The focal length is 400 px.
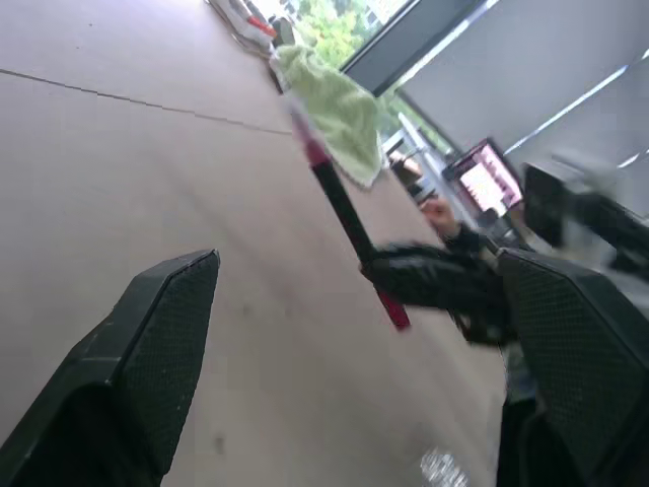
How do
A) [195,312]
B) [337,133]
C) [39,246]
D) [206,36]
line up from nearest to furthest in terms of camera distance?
1. [195,312]
2. [39,246]
3. [206,36]
4. [337,133]

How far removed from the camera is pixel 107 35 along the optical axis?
0.27m

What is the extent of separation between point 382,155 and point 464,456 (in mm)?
447

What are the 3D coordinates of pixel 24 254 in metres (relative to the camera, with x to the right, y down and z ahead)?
(-0.111, 0.003, 0.147)

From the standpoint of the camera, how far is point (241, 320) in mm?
208

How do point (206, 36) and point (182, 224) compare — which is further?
point (206, 36)

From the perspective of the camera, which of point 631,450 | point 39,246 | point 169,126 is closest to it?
point 631,450

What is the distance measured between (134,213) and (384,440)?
0.615ft

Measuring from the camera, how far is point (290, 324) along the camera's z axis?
0.775 ft

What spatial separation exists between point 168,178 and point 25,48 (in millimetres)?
96

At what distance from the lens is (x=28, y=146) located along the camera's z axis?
6.92 inches

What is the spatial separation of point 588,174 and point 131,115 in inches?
9.96

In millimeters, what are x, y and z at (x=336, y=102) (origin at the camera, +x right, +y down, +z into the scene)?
(15, -183, 513)

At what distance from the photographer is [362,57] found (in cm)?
105.3

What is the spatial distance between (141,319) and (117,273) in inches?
4.77

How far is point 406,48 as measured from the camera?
3.501 ft

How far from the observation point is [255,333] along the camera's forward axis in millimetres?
210

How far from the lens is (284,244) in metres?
0.28

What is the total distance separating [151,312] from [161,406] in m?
0.02

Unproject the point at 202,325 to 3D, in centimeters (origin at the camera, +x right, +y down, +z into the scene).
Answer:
(-2.8, 1.8, 9.1)

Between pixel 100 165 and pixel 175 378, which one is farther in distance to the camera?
pixel 100 165

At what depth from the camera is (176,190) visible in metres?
0.23
